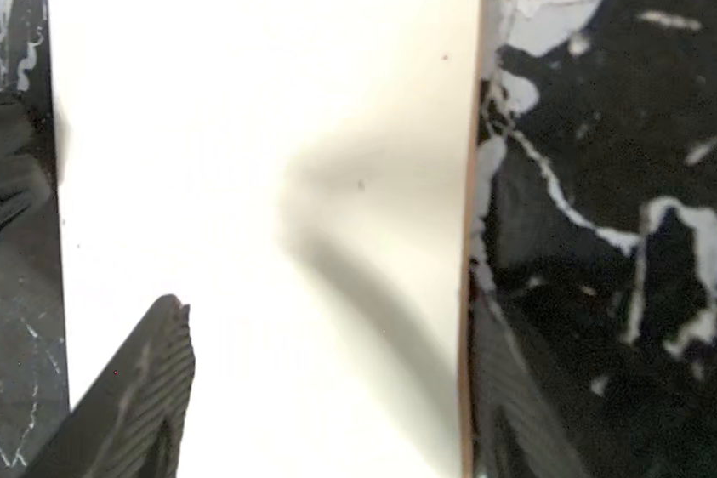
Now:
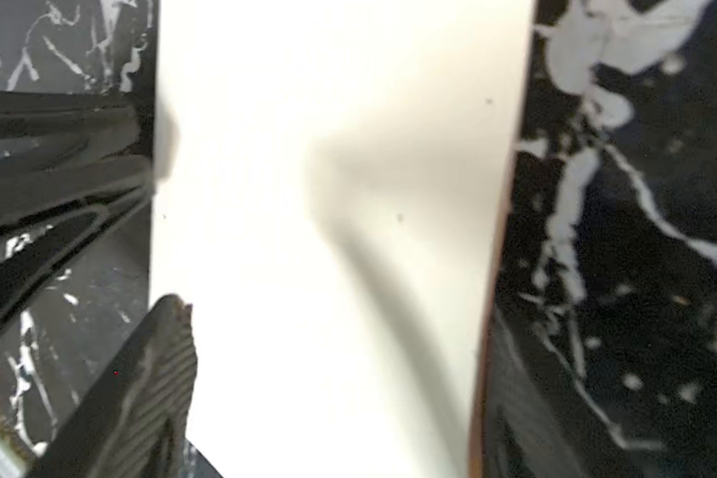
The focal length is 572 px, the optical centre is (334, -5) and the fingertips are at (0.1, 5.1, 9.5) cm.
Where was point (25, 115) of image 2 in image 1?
out of view
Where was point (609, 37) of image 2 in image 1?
[515, 18]
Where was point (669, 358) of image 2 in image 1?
[581, 350]
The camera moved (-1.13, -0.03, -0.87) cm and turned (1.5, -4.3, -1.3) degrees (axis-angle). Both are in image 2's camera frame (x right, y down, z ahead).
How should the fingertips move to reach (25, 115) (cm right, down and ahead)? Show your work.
Match in image 1: out of view, so can't triangulate
Estimated depth ≈ 13.1 cm
Right of the camera ≈ -7.1 cm
Down from the camera ≈ 2.6 cm
From the fingertips = (right, down, depth) - fingertips = (-7.1, 2.6, 13.1) - (0.1, 5.1, 9.5) = (-7.2, -2.5, 3.6) cm
Is that point where the fingertips would close? no
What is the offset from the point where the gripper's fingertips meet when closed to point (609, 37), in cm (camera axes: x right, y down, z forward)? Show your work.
Match in image 1: (515, 18)
Lens distortion: small
Without the rotation = (515, 18) rotated by (-1.5, 4.3, 1.3) degrees = (563, 39)
Disparity in x = 563 - 609 = -46 px
Pixels from centre = 563 - 334 = 229 px
Depth = (focal length * move right - pixels from centre * move ahead) / disparity = (572 * (-1.13) - 229 * (-0.87)) / (-46) = (-646.36 - (-199.23)) / (-46) = -447.13 / (-46) = 9.7 cm
Right of the camera = (x - centre x) * depth / focal length = (609 - 334) * 9.7 / 572 = 4.7 cm
Down from the camera = (y - centre y) * depth / focal length = (37 - (-5)) * 9.7 / 572 = 0.7 cm
From the fingertips = (right, down, depth) - fingertips = (4.7, 0.7, 9.7) - (0.1, 5.1, 9.5) = (4.6, -4.4, 0.2) cm
Is that point where the fingertips would close? no
